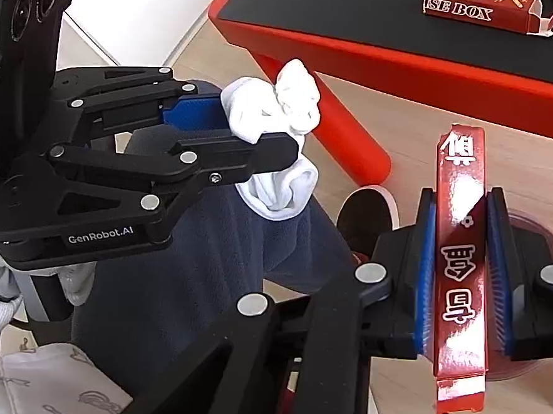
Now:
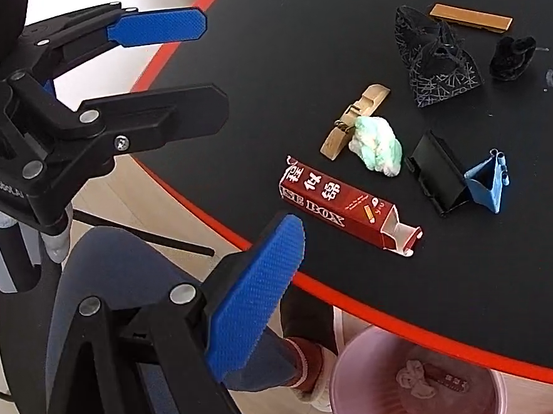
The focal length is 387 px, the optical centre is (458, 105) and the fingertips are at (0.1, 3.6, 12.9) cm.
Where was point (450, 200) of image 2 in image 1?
out of view
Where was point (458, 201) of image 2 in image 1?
out of view
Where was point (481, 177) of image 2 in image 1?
out of view
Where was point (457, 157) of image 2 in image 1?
out of view
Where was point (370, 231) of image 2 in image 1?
[516, 17]
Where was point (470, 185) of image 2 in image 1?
out of view
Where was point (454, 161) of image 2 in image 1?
out of view
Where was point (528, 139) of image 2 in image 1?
out of view
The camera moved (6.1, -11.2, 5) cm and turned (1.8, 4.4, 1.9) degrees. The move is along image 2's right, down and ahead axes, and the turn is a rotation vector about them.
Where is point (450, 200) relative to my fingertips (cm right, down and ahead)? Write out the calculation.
Same point in image 1: out of view, so can't triangulate
Depth ≈ 19.0 cm
Right of the camera = (x - centre x) * depth / focal length = (450 - 458) * 19.0 / 387 = -0.4 cm
Down from the camera = (y - centre y) * depth / focal length = (200 - 105) * 19.0 / 387 = 4.7 cm
From the fingertips = (right, down, depth) - fingertips = (-0.4, 4.7, 19.0) - (0.1, 3.6, 12.9) = (-0.5, 1.1, 6.1) cm
If I closed now, would that point be between the fingertips? no
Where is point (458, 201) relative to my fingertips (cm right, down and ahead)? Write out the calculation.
Same point in image 1: out of view, so can't triangulate
Depth ≈ 19.0 cm
Right of the camera = (x - centre x) * depth / focal length = (458 - 458) * 19.0 / 387 = 0.0 cm
Down from the camera = (y - centre y) * depth / focal length = (201 - 105) * 19.0 / 387 = 4.7 cm
From the fingertips = (right, down, depth) - fingertips = (0.0, 4.7, 19.0) - (0.1, 3.6, 12.9) = (-0.1, 1.1, 6.1) cm
If I closed now, would that point be between the fingertips? no
